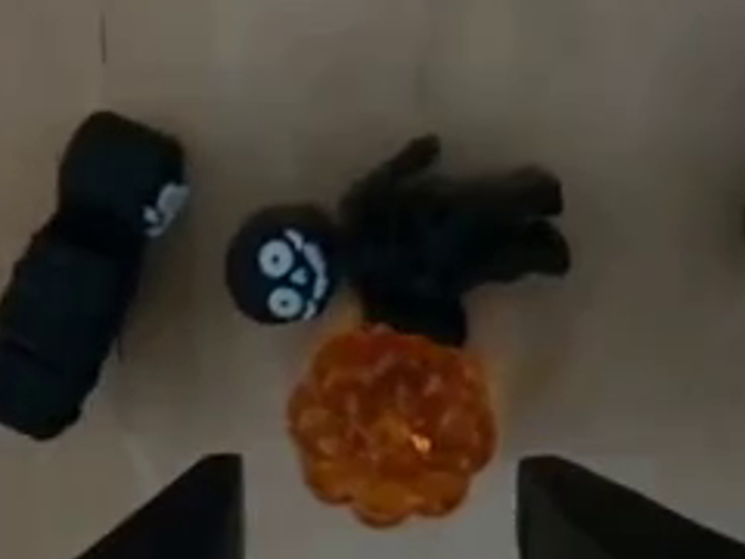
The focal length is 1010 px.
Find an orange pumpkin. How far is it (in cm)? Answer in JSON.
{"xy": [395, 420], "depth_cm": 10.3}
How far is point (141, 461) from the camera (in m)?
0.123
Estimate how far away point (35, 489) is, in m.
0.125
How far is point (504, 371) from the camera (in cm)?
11.6
